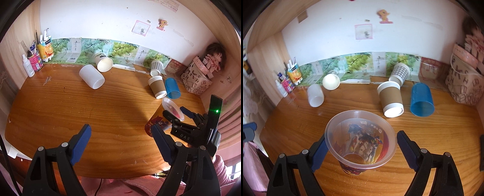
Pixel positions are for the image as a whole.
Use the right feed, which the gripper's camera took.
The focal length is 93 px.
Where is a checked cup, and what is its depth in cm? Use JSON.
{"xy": [399, 73], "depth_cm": 30.2}
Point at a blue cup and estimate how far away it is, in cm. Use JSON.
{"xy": [421, 100], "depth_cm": 20.6}
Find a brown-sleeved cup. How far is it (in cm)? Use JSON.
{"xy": [391, 99], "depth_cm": 22.7}
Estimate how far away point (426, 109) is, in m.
0.239
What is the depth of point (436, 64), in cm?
29.4
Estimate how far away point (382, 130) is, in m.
0.127
